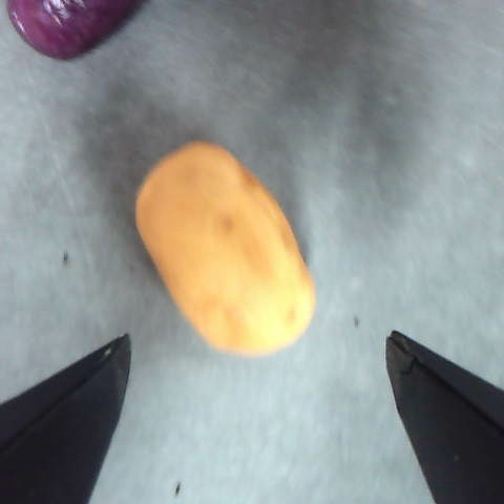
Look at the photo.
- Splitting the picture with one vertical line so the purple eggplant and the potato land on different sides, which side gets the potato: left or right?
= right
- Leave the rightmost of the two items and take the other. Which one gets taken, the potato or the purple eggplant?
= the purple eggplant
